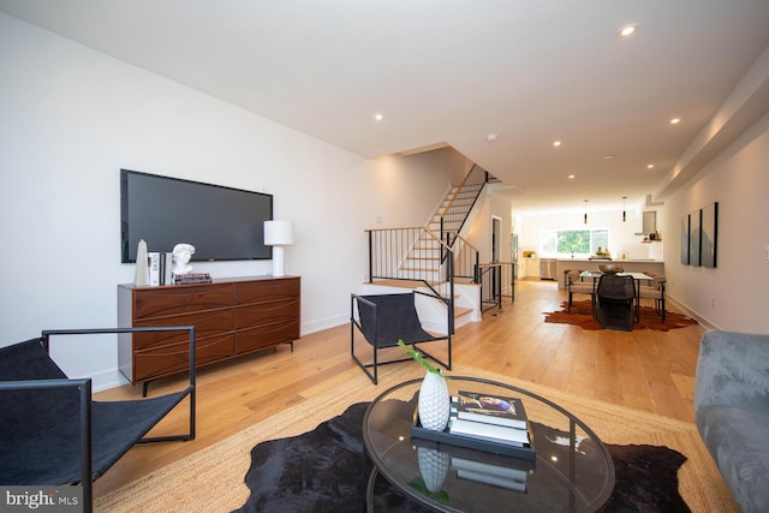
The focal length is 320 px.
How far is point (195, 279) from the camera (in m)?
2.732
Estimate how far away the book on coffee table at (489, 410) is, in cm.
137.3
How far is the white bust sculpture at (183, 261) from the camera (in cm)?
276.6
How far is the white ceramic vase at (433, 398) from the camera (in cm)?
131.3
